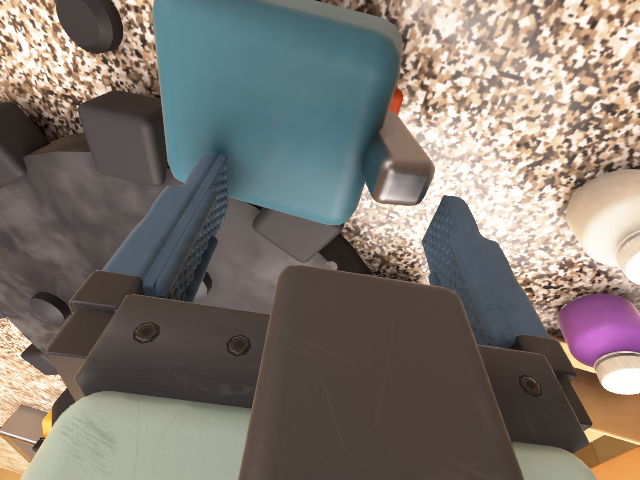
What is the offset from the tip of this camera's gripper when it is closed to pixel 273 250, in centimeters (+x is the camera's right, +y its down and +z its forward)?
(-3.8, 2.5, 8.4)

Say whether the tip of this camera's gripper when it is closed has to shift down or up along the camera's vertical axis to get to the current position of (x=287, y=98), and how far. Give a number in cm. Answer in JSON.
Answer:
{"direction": "up", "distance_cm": 3.5}

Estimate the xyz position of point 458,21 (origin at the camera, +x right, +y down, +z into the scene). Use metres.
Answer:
(0.072, -0.114, 0.179)

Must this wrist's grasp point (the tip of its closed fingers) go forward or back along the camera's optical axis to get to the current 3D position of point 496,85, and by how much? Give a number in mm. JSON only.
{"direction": "forward", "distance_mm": 36}

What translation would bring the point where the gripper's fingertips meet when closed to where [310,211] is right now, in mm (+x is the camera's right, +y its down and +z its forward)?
(-10, 4, 1)

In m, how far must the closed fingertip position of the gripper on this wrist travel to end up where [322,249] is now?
0.095

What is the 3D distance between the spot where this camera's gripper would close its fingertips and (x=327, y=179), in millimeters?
14

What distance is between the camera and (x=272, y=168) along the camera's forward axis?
5.83 inches

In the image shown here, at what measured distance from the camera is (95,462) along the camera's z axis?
0.160 feet

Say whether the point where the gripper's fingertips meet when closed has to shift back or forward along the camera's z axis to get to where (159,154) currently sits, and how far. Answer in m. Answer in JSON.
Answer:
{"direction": "forward", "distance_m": 0.057}

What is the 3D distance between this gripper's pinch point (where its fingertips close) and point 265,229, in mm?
82

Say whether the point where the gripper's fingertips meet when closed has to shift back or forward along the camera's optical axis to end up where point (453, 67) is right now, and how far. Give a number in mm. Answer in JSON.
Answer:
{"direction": "forward", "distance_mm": 35}

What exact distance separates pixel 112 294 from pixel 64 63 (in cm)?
24.3

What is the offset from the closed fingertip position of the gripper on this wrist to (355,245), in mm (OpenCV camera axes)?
(24, 22, 127)

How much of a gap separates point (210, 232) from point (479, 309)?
99 mm

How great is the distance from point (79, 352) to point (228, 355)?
3.3 centimetres

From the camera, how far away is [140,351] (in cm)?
6.3

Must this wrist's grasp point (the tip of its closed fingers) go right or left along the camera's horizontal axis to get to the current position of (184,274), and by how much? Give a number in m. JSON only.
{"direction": "left", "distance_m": 0.049}

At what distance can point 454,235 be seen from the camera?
0.130 metres

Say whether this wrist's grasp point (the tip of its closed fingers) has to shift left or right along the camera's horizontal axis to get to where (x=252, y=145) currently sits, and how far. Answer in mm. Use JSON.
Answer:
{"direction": "left", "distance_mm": 34}
